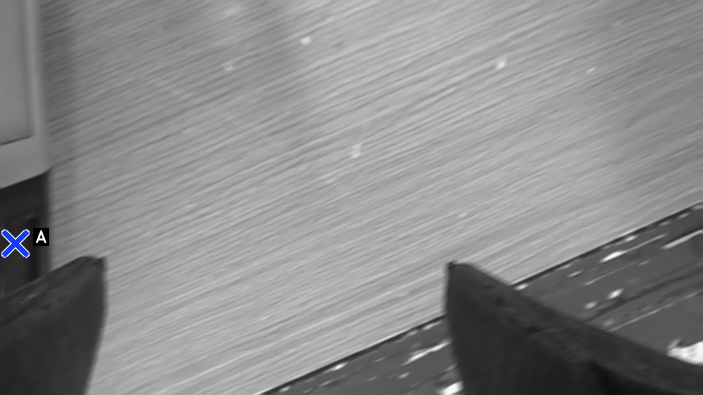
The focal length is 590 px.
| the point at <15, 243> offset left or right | left: 97 millimeters |
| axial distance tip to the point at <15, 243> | 46 millimeters |
